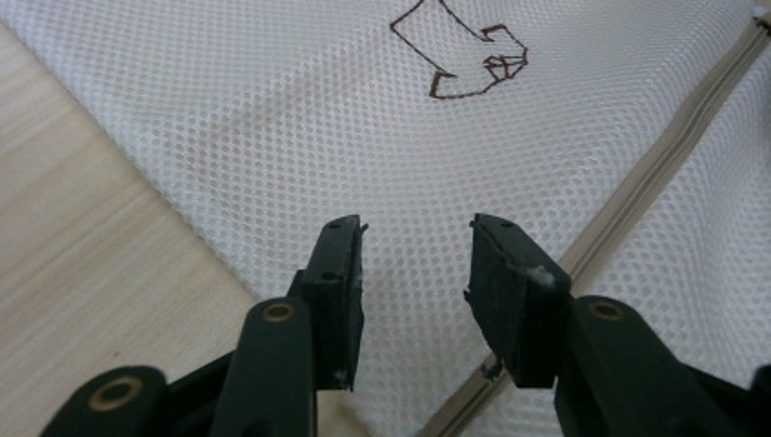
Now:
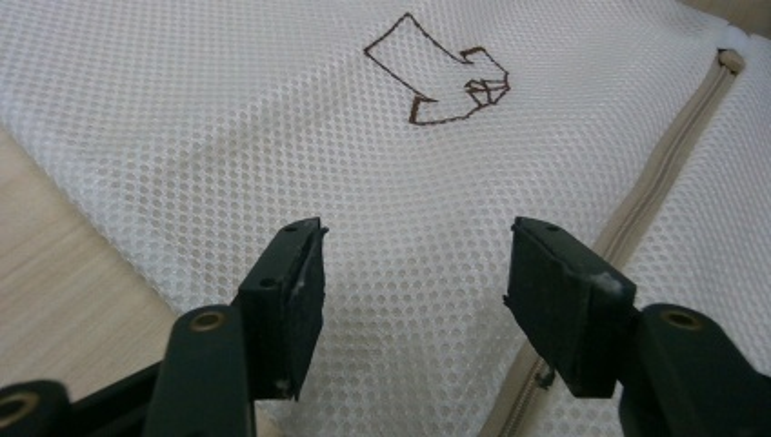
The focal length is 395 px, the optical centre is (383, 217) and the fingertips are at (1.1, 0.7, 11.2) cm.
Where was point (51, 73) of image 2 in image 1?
[105, 39]
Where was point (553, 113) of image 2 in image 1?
[568, 87]
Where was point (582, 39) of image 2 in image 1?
[603, 16]
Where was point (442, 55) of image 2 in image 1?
[464, 32]
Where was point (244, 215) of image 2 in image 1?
[278, 176]
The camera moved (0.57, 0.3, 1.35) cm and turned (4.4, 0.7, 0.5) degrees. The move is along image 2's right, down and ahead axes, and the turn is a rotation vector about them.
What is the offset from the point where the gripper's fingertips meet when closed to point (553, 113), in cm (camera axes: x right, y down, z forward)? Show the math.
In image 1: (568, 87)
Lens distortion: small, but there's too little parallax to triangulate reliably
Estimated depth ≈ 17.6 cm
Right of the camera = (x − centre x) × depth / focal length = (553 − 383) × 17.6 / 395 = 7.6 cm
Down from the camera = (y − centre y) × depth / focal length = (113 − 217) × 17.6 / 395 = -4.6 cm
From the fingertips = (right, down, depth) − fingertips = (7.6, -4.6, 17.6) − (1.1, 0.7, 11.2) = (6.5, -5.3, 6.4) cm
Would the fingertips close on that exact spot? no
